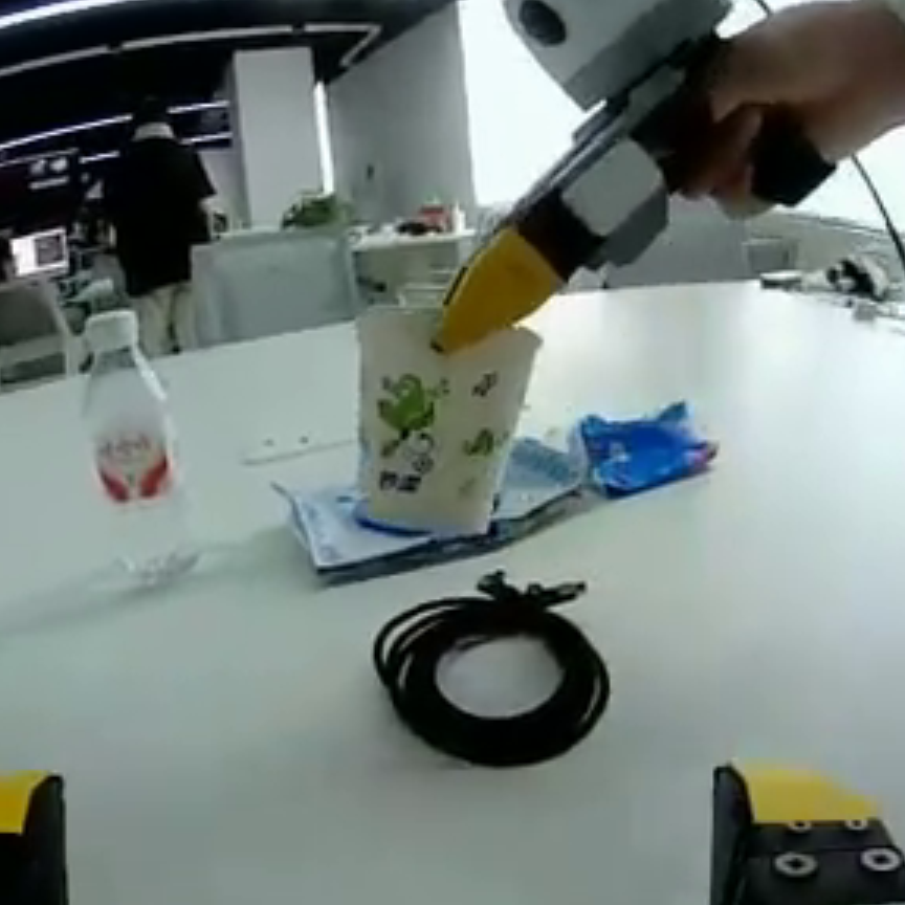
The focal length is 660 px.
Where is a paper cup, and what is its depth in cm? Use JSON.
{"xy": [441, 413], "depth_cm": 23.8}
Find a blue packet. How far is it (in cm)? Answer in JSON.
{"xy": [636, 454], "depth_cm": 51.8}
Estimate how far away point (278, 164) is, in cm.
544.5
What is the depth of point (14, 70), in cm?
391.7
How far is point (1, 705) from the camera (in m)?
0.309
